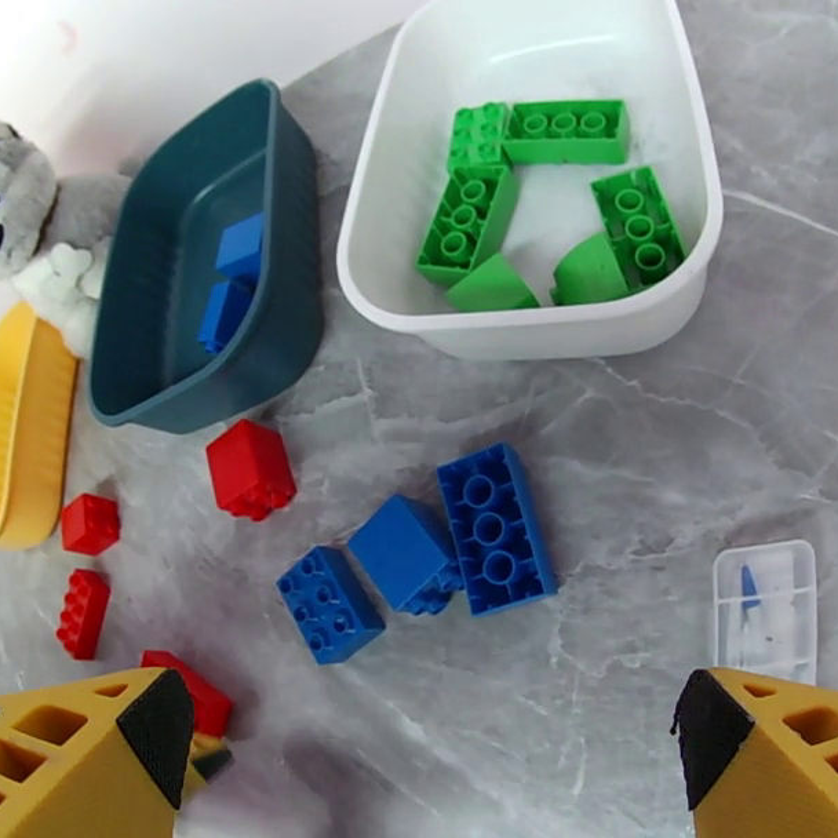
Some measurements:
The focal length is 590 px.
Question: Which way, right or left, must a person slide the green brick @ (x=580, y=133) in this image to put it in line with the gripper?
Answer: left

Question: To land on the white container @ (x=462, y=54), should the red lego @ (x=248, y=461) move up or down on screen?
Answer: up

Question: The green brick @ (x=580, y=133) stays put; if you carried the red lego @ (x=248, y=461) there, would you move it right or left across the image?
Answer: right

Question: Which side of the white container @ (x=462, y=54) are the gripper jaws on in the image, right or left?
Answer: left

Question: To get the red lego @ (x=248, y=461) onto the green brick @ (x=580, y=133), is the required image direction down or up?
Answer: up

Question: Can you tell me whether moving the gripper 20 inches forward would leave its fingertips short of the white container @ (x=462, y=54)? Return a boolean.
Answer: false

